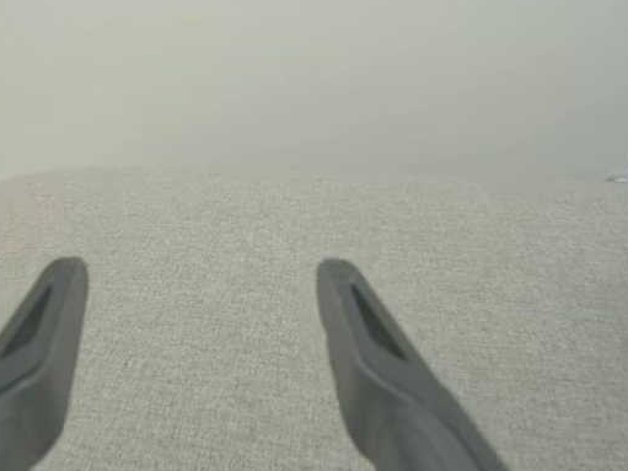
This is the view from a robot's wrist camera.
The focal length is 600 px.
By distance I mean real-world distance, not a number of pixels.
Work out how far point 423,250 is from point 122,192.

0.215 m.

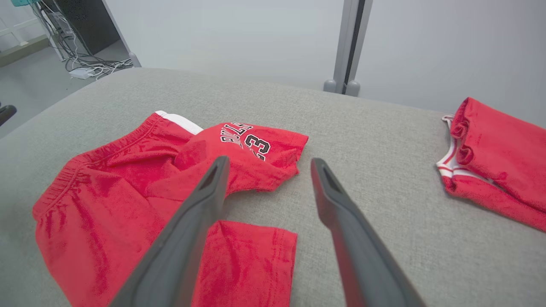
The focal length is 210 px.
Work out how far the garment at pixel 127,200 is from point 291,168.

0.183 m.

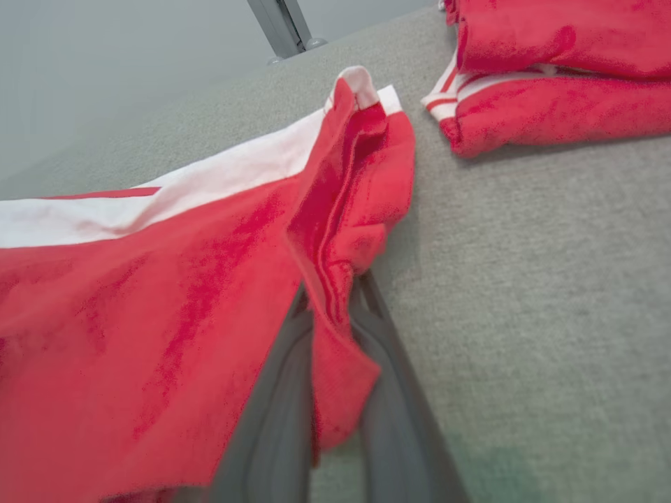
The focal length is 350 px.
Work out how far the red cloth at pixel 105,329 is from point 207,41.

0.546 m.

